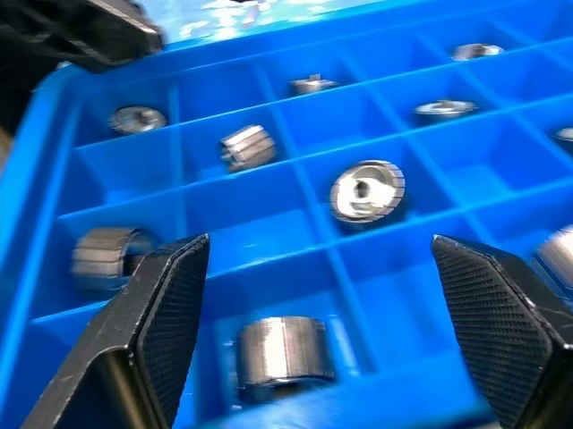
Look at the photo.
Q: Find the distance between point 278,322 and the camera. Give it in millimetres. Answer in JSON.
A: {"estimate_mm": 121}
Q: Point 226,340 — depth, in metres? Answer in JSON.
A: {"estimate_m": 0.136}
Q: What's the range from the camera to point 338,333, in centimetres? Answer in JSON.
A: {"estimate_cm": 13.7}
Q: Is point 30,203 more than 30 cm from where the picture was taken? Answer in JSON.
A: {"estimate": false}
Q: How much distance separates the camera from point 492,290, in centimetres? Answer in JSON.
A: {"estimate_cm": 7.4}
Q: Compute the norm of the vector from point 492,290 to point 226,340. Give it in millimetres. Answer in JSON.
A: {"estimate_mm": 96}
